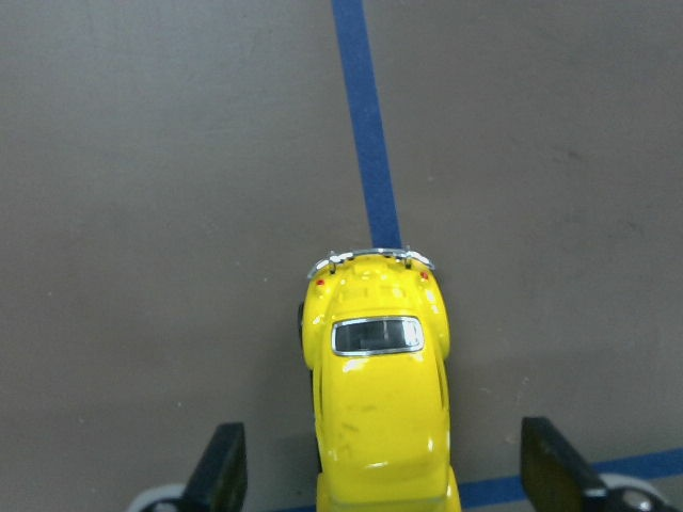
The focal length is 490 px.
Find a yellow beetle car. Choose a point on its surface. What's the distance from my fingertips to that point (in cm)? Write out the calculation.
Where the fingertips would meet: at (381, 438), depth ~ 16.0 cm
Yellow beetle car: at (376, 338), depth ~ 14.1 cm
Forward = object depth - fingertip depth = 14.1 - 16.0 = -1.9 cm
Right of the fingertips ~ -0.3 cm
Down from the fingertips ~ -3.5 cm
Distance = sqrt(forward**2 + right**2 + down**2) = sqrt((-1.9)**2 + (-0.3)**2 + (-3.5)**2) = 4.0 cm
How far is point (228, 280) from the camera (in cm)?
17.5
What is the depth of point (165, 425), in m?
0.181
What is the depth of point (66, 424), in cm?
18.2
